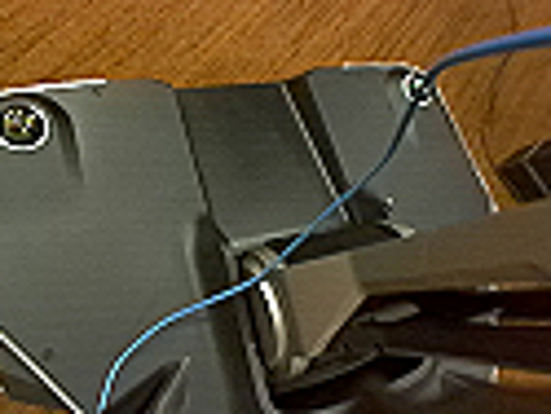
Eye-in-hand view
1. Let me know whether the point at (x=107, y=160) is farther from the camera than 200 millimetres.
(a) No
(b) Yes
(b)
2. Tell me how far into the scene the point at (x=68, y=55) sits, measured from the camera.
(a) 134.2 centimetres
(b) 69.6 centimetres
(b)
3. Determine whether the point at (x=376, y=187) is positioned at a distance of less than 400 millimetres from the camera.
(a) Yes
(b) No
(b)
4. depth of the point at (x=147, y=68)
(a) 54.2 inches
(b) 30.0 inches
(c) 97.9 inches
(b)
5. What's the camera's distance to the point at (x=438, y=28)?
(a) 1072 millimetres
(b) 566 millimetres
(a)
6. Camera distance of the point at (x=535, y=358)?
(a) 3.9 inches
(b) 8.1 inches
(b)
